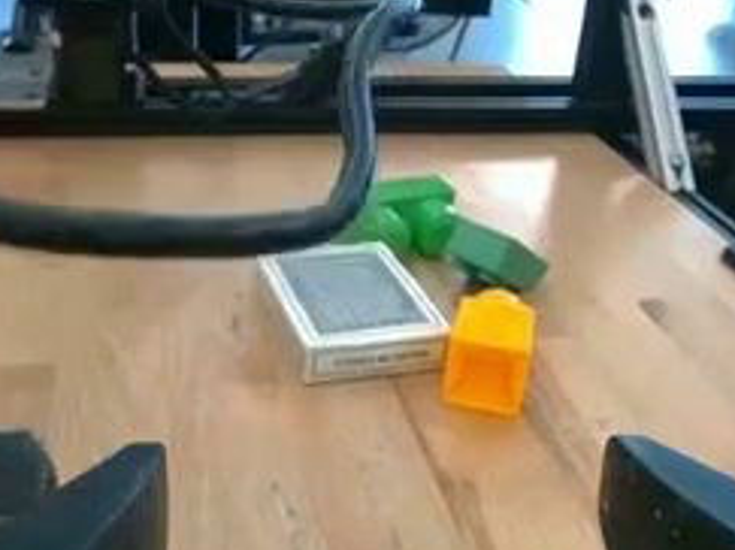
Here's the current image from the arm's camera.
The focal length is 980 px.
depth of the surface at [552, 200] Roughly 61.3 centimeters.
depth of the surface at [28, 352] Roughly 41.0 centimeters.
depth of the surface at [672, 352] Roughly 46.0 centimeters.
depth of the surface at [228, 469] Roughly 35.3 centimeters.
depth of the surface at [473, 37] Roughly 99.6 centimeters.
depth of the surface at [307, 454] Roughly 36.7 centimeters.
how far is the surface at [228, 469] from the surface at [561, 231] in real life Approximately 28.7 centimeters.
